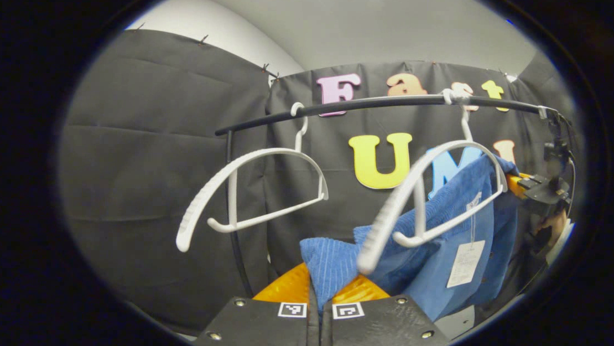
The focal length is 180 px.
Point column 286, row 255 and point column 208, row 205: which is further from the camera?
=> Point column 286, row 255 lies farther out.
Tell me how far it is between point column 208, row 205 and point column 293, row 161.
=> About 54.5 centimeters.
Please verify whether the lens is less than 210 centimeters from point column 263, row 268.
=> Yes.
What's the distance from my viewpoint to point column 301, row 221?
=> It's 92.1 centimeters away.
At what distance from the camera does point column 282, row 158 appear?
=> Looks like 104.4 centimeters.
Which lies at a shorter distance from the camera: point column 272, row 101 or point column 293, row 161?
=> Point column 293, row 161 is nearer the lens.
Next, the distance between point column 272, row 101 and point column 282, row 158.
=> Straight line: 52.4 centimeters.
Not the pixel distance, the real one: how far is point column 286, row 255 from point column 301, row 221?
=> roughly 25.7 centimeters
